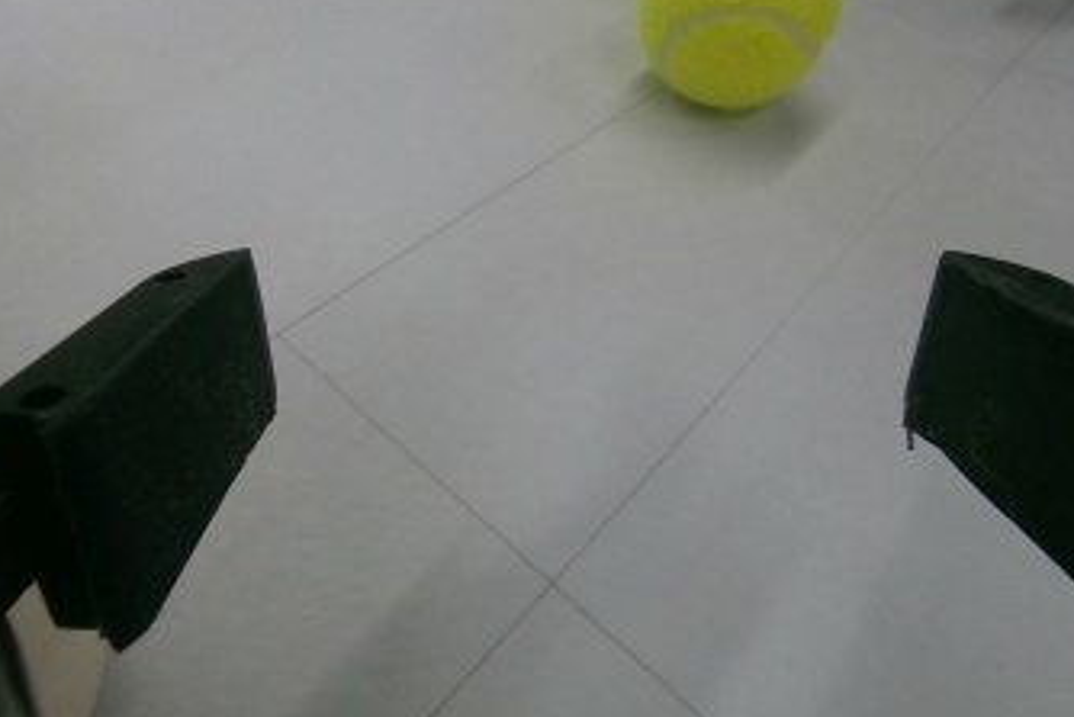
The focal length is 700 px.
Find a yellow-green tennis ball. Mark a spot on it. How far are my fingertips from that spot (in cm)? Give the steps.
Where the fingertips would meet: pixel (576, 310), depth ≈ 10.8 cm
Yellow-green tennis ball: pixel (737, 11), depth ≈ 21.2 cm
Forward = object depth − fingertip depth = 21.2 − 10.8 = 10.4 cm
Right of the fingertips ≈ 5.4 cm
Down from the fingertips ≈ -9.6 cm
Straight-line distance = √(forward² + right² + down²) = √(10.4² + 5.4² + (-9.6)²) = 15.1 cm
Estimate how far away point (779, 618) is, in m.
0.137
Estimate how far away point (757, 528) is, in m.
0.149
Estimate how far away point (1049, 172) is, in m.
0.249
